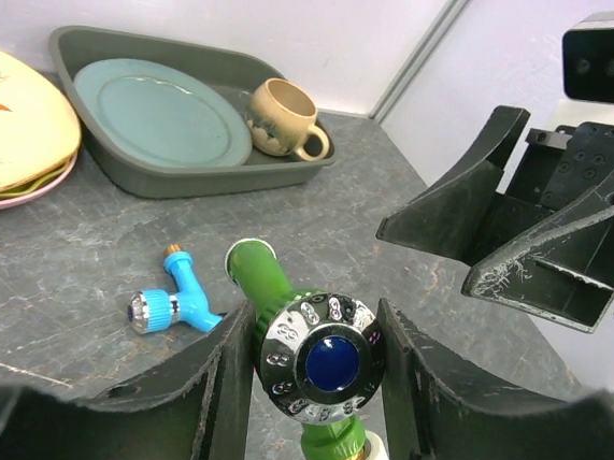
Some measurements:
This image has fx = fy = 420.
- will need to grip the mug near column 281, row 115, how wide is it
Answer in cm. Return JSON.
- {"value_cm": 10.5}
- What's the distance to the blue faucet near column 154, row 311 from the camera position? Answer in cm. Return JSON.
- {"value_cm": 36.1}
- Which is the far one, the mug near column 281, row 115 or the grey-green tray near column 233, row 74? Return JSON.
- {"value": "grey-green tray"}
